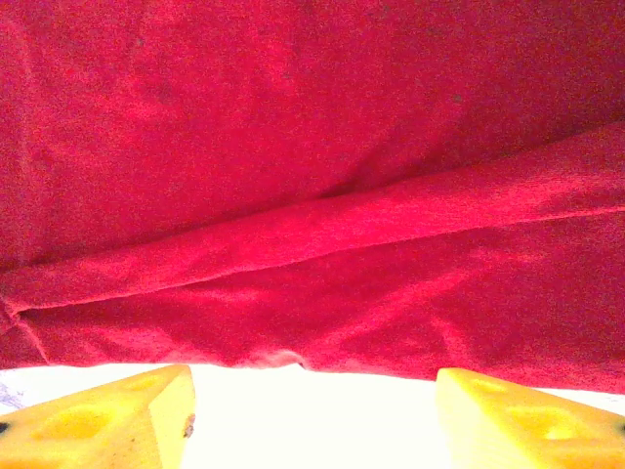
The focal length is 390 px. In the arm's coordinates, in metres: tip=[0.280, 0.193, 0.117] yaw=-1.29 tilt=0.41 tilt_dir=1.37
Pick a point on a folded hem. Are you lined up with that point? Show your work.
Folded hem: pixel (312, 234)
Going straight down, the gripper lands at: (391, 265)
Offset right in the image: about -0.035 m
Offset up in the image: about 0.014 m
Image right, in the arm's axes = (cos(yaw), sin(yaw)) = (cos(-1.29), sin(-1.29)) = (0.277, -0.961)
Image up, in the arm's axes = (-sin(yaw), cos(yaw)) = (0.961, 0.277)
Move = offset right * image right + offset up * image up = -0.035 * (0.277, -0.961) + 0.014 * (0.961, 0.277) = (0.004, 0.038) m
New position = tip + move = (0.280, 0.193) + (0.004, 0.038) = (0.284, 0.231) m
Distance to move = sqrt(0.004^2 + 0.038^2) = 0.038 m
Lined up (within 0.02 m)? 0.038 >= 0.02, so no
